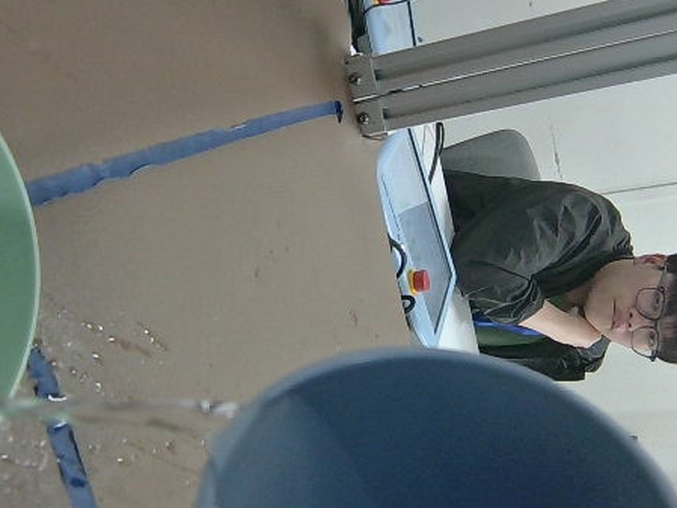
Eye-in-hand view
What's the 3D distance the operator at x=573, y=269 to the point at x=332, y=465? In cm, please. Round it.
About 120 centimeters
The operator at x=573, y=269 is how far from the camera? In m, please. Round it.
About 1.29 meters
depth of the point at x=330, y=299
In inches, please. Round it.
About 19 inches
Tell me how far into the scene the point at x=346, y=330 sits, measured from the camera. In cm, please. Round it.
About 51 centimeters
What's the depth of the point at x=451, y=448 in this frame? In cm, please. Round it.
About 17 centimeters
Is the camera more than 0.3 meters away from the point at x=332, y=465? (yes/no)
No
